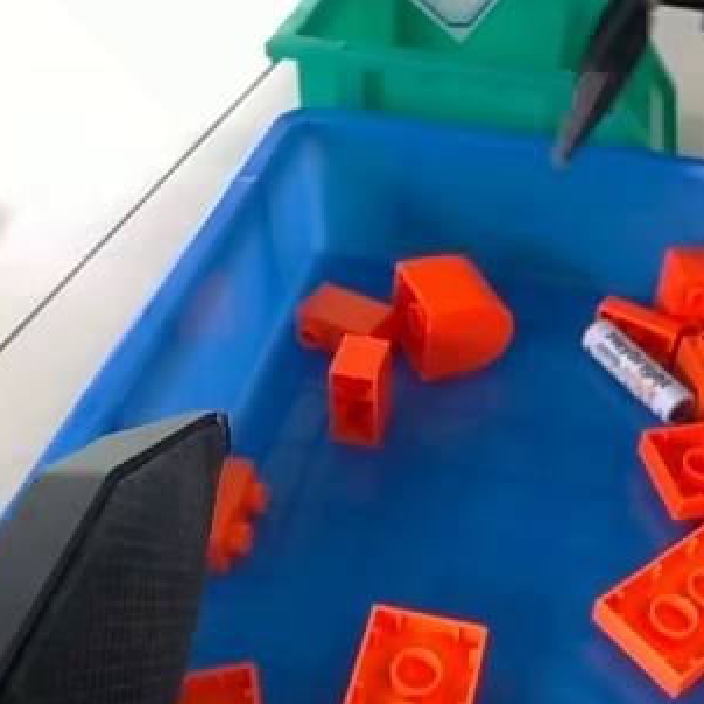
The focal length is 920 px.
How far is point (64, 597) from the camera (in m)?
0.064
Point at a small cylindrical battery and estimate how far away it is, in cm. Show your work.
Position in the image: (632, 369)
Opposite edges: (588, 329), (688, 416)
Span in pixels = √((688 - 588)² + (416 - 329)²) = 133 px
Real span ≈ 4.6 cm
Distance = focal length · real span / span in pixels = 920 · 4.6 / 133 = 31.8 cm
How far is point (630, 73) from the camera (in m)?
0.301
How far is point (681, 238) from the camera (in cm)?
34.4
